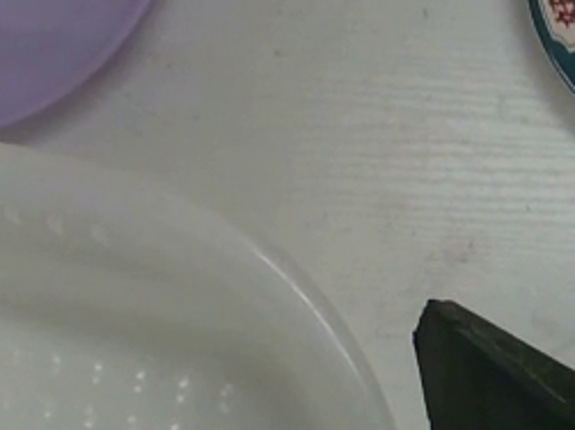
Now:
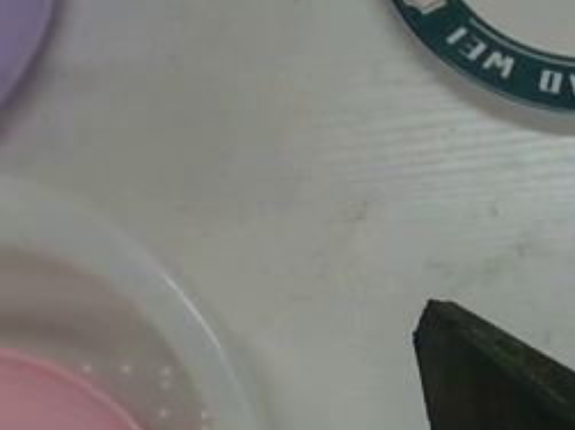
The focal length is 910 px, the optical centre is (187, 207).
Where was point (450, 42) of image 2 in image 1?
out of view
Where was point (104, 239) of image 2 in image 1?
[249, 262]
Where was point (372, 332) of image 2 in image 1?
hidden
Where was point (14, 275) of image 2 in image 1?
[125, 283]
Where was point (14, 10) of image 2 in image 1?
out of view
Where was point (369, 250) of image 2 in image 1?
[469, 296]
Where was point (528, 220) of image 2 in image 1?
out of view
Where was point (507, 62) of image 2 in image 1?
out of view
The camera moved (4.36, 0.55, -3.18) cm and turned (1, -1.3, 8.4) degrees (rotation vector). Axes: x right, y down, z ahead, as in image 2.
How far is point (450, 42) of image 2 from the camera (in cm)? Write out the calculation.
In image 1: out of view, so can't triangulate
Depth by eye ~ 35.6 cm
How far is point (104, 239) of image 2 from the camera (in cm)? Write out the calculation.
In image 1: (249, 262)
Lens distortion: small
Corrected for the turn = (249, 262) rotated by (-1, 1.3, -8.4) degrees = (278, 267)
Parallax in x = 278 - 104 = 174 px
Pixels from centre = 278 - 187 = 91 px
Depth = (focal length * move right - pixels from centre * move ahead) / parallax = (910 * 4.36 - 91 * (-3.18)) / 174 = (3967.6 - (-289.38)) / 174 = 4256.98 / 174 = 24.5 cm
